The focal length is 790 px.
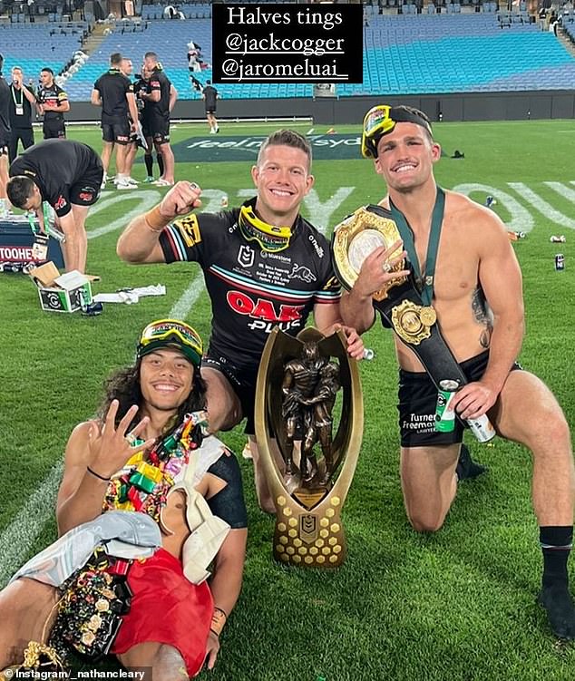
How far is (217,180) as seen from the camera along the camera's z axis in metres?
13.9

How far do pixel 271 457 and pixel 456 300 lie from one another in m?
0.99

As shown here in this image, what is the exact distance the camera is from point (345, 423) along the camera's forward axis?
3348 mm

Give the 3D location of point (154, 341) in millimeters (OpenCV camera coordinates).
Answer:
(-463, 3, 2771)

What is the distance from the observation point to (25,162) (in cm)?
673

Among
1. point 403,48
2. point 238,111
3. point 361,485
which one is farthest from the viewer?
point 403,48

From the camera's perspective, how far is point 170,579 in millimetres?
2480

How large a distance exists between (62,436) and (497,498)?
2.29 meters

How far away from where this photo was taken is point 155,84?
42.6ft

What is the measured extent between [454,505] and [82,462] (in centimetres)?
181

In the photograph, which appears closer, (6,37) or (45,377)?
(45,377)

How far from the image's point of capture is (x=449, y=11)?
41.9 meters

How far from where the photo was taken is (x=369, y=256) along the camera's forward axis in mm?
3059

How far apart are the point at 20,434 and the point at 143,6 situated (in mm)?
46446

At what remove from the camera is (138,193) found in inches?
501

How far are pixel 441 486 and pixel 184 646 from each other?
1.44 m

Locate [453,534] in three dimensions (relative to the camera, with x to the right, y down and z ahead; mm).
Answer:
(700, 821, 3363)

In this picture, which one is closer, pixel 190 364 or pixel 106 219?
pixel 190 364

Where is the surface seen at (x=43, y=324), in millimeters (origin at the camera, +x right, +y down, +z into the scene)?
(-1945, -130, 6348)

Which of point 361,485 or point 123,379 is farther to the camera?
point 361,485

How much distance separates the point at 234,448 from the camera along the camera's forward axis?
166 inches

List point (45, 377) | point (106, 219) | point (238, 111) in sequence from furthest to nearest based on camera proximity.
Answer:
point (238, 111) > point (106, 219) > point (45, 377)

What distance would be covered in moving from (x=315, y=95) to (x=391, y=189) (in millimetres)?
27992
